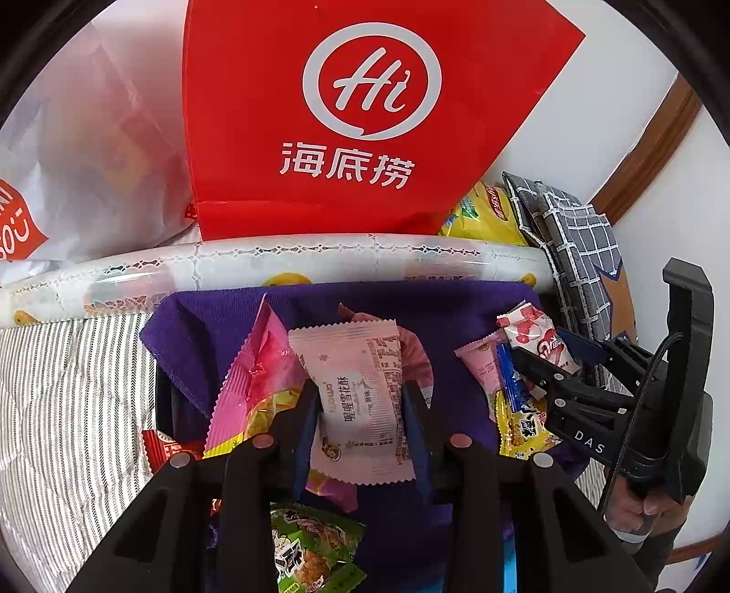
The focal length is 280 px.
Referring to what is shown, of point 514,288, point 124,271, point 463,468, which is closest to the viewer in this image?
point 463,468

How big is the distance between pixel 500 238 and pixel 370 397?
0.270 m

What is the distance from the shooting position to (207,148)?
137 millimetres

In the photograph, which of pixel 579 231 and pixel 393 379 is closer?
pixel 393 379

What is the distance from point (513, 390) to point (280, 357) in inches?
6.71

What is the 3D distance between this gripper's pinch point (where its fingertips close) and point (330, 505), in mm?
86

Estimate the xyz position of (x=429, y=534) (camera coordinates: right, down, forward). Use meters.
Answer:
(0.048, 0.154, 0.149)

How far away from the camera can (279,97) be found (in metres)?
0.121

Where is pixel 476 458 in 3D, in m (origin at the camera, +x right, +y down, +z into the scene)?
(0.032, 0.039, 0.066)

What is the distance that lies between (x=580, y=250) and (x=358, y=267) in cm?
35.1

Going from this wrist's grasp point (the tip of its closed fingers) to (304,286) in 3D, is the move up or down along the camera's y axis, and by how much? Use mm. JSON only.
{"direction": "up", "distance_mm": 55}

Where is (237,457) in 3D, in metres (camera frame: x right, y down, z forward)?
(-0.034, 0.039, 0.065)

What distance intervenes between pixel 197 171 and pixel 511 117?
0.738ft

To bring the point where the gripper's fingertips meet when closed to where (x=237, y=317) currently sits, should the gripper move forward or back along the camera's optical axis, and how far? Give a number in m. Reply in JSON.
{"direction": "forward", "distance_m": 0.041}

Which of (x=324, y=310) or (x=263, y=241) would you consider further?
(x=324, y=310)

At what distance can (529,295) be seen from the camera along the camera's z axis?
10.06 inches

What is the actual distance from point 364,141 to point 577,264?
25.5cm

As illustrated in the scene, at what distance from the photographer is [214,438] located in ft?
0.376

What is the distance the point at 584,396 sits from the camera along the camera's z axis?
0.405ft

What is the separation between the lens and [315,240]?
0.184m

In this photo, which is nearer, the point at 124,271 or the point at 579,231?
the point at 124,271

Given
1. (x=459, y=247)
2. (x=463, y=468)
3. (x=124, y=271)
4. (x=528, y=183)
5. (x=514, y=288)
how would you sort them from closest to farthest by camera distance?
(x=463, y=468) → (x=124, y=271) → (x=459, y=247) → (x=514, y=288) → (x=528, y=183)

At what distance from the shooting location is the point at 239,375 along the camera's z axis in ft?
0.406

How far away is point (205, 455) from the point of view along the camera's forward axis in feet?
0.357

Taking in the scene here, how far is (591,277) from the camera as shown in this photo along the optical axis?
1.003 feet

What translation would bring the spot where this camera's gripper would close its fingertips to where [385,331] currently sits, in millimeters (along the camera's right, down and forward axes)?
(12, -28, 1)

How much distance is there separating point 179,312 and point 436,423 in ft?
0.505
